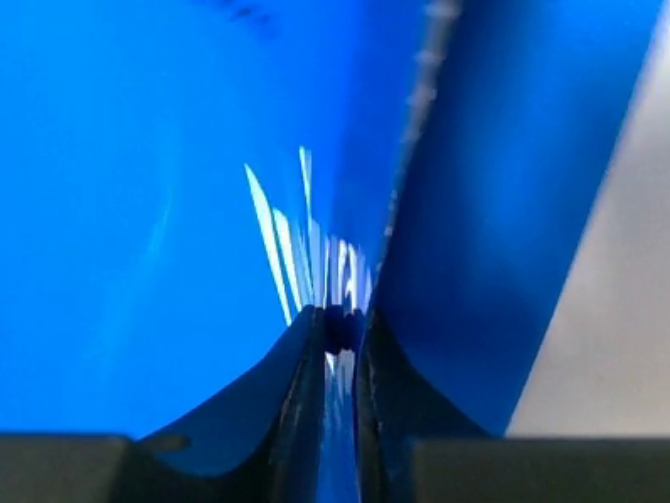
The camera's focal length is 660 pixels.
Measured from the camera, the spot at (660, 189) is 11 centimetres away.
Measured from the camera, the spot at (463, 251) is 12 centimetres away.
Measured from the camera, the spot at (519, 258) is 12 centimetres away.
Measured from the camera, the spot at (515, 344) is 13 centimetres away.
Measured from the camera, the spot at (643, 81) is 11 centimetres away.
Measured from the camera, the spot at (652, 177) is 11 centimetres away.
